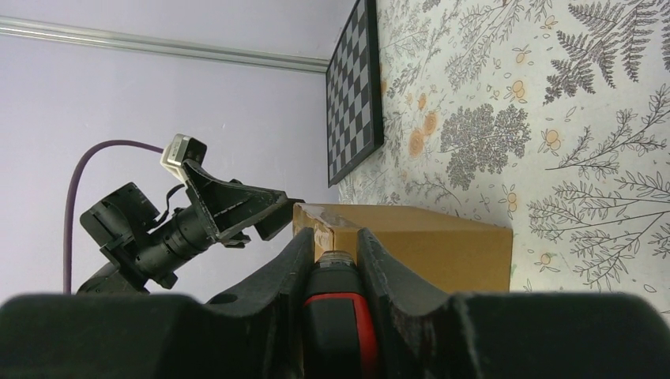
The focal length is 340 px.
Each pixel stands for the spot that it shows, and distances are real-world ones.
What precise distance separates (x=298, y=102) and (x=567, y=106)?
30.24 inches

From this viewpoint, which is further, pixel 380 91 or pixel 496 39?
pixel 380 91

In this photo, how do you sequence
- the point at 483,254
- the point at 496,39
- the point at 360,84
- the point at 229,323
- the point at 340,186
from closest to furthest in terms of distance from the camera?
the point at 229,323
the point at 483,254
the point at 496,39
the point at 360,84
the point at 340,186

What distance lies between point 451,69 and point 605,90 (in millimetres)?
188

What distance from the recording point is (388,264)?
3.92 inches

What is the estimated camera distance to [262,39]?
2.881ft

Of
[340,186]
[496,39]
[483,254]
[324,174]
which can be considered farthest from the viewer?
[324,174]

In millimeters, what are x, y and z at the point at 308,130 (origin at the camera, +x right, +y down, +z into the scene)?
(-81, -170, 930)

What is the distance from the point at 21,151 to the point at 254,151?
1.651ft

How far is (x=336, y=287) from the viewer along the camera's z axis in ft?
0.320

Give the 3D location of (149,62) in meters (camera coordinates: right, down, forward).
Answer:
(-0.475, -0.329, 0.853)

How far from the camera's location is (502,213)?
12.11 inches

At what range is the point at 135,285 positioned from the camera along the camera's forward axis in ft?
1.317

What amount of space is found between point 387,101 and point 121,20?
2.362 ft

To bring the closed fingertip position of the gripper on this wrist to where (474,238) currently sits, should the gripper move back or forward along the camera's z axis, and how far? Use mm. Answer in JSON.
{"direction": "forward", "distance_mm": 132}

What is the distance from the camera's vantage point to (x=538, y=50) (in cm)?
27.3

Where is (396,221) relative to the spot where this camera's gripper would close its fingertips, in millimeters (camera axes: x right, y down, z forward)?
(53, 7, 156)

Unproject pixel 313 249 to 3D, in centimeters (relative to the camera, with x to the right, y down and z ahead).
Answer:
(-1.0, 2.2, 13.4)

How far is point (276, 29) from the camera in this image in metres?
0.849

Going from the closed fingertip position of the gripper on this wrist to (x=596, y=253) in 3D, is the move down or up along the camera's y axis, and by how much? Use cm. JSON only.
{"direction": "down", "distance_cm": 2.2}

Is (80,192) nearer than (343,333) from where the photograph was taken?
No

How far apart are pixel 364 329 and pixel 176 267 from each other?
0.404 meters

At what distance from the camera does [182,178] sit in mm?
407

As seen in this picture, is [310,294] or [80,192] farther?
[80,192]

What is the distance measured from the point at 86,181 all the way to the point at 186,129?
25.0 cm

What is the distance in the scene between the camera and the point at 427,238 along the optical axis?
269mm

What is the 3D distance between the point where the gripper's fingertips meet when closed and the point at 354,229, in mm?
107
